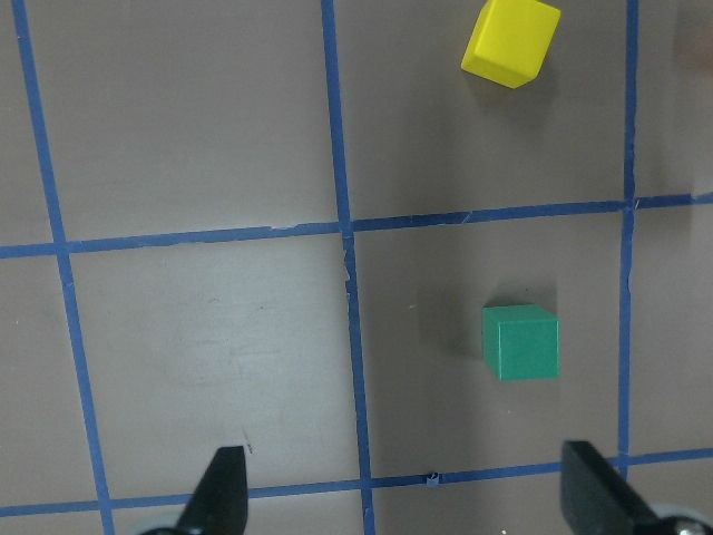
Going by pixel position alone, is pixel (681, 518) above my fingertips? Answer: No.
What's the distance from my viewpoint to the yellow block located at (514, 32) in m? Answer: Approx. 0.369 metres.
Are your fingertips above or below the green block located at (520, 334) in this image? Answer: Below.
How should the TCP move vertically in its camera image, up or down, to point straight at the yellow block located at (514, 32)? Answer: Up.
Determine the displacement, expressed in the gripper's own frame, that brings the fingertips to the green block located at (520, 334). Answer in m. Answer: 0.113 metres to the right, 0.022 metres down, 0.248 metres forward.
